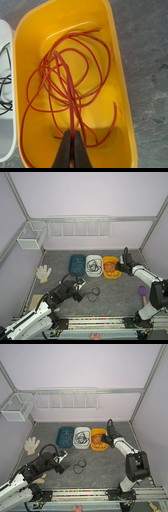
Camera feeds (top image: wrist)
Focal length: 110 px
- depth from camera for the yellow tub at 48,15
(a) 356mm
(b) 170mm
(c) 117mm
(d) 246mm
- (b)
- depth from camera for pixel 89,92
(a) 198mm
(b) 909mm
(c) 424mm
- (a)
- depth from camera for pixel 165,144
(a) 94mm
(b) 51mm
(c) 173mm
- (c)
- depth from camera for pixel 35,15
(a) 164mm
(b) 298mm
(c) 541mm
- (a)
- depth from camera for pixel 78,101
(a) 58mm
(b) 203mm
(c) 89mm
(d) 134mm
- (b)
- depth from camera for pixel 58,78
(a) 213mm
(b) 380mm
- (a)
